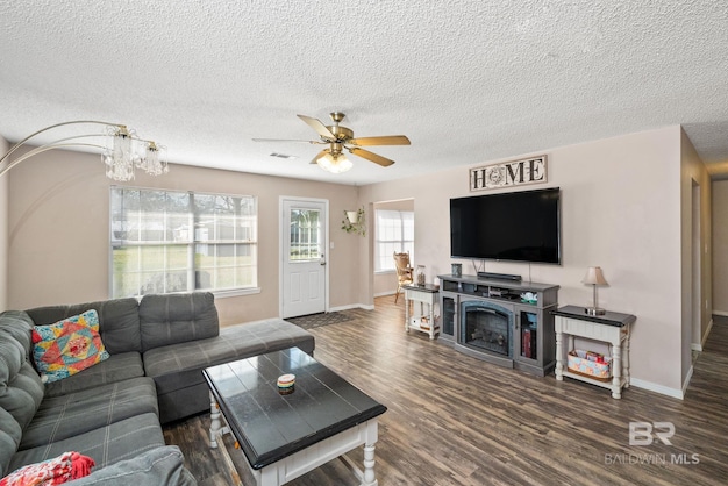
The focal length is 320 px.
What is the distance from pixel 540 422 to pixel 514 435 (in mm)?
319

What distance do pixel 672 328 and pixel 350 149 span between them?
10.8 feet

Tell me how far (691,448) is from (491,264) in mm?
2420

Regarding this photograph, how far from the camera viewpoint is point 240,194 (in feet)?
16.5

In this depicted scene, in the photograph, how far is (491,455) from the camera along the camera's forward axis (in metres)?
2.09

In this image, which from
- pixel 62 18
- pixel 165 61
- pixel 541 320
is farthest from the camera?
pixel 541 320

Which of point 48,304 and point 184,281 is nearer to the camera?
point 48,304

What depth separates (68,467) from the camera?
106 centimetres

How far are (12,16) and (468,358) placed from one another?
4.44 metres

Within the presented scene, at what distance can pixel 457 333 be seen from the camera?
4085mm

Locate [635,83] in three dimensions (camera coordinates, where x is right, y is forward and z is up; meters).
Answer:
(1.78, 2.09, 1.05)

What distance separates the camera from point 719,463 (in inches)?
79.5

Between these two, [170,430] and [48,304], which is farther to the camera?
[48,304]

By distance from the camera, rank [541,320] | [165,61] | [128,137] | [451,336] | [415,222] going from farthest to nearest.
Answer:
[415,222] > [451,336] > [541,320] > [128,137] > [165,61]

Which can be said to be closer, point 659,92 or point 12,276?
point 659,92

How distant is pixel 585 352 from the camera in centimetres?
323

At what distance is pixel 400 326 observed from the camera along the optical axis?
5.20 m

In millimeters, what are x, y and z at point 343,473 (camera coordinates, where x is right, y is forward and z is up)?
(-125, 1941, -1412)

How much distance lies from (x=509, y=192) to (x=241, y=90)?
10.5 ft

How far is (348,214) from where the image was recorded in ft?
20.1

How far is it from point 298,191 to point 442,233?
2.61 meters

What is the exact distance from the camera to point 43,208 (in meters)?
3.60

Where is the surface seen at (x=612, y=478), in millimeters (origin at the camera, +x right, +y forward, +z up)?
(1471, 1886, -1395)
